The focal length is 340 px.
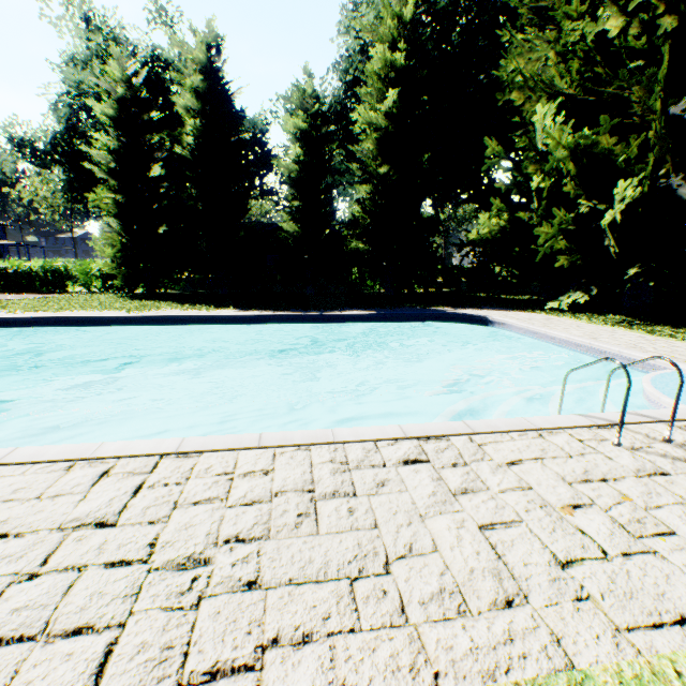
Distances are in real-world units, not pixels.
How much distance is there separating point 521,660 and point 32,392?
1652cm

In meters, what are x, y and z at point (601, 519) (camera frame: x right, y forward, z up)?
(2.07, 2.75, -1.41)

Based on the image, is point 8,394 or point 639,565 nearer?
point 639,565

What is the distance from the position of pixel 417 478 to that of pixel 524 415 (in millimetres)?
5577

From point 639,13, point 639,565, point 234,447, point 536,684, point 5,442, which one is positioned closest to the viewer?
point 536,684

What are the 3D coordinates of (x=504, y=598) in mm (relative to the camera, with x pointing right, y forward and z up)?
(980, 2084, -1553)

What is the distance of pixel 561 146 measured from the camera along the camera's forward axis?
1210cm

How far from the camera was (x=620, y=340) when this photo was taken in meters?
9.50

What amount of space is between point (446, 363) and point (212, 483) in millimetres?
12335

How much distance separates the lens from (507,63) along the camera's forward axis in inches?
598

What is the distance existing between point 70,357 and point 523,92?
21750 mm

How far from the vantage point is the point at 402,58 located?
17.9 meters

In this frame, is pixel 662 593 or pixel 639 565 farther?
pixel 639 565

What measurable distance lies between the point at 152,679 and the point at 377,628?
3.75 feet

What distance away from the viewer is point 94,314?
12.9 metres

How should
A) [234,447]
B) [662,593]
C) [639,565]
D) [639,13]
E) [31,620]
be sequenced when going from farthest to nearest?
[639,13]
[234,447]
[639,565]
[662,593]
[31,620]

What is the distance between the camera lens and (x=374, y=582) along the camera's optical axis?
2178 millimetres

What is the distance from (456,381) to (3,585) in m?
11.8

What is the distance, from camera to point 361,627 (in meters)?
1.91

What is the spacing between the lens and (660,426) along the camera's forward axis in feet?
14.4

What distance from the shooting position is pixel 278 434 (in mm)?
3959

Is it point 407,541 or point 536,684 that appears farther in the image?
point 407,541

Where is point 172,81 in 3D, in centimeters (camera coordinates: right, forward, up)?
(-1583, 3175, 2416)
